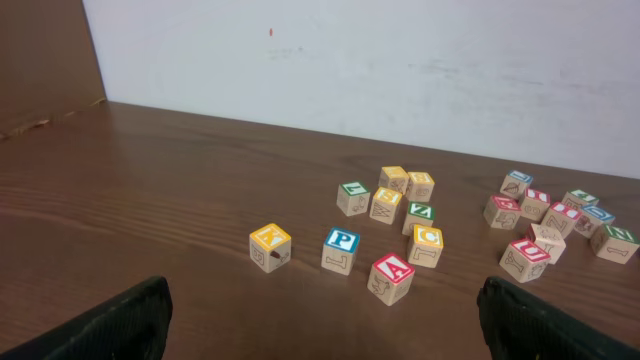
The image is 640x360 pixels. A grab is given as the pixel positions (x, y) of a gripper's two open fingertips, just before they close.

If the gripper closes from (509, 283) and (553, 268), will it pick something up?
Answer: Yes

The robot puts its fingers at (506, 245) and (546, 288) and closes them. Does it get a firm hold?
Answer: Yes

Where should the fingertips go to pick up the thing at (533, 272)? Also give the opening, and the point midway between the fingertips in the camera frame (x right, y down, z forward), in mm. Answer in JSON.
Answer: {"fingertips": [[497, 243], [536, 293]], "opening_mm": 71, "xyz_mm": [205, 92, 344]}

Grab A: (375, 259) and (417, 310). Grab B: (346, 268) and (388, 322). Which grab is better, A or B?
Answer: A

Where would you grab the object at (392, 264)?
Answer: [[368, 270], [411, 301]]

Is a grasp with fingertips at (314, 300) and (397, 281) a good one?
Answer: No

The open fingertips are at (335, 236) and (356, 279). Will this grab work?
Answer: Yes

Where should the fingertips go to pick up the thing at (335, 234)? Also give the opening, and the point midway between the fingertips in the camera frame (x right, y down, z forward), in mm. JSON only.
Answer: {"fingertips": [[315, 249], [364, 265]], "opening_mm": 53, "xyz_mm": [18, 78, 333]}

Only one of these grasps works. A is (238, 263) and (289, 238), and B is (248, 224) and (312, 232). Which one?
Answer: A

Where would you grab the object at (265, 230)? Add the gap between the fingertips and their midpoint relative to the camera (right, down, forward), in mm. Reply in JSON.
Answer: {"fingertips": [[239, 264], [296, 244]], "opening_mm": 62, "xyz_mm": [-53, 74, 327]}

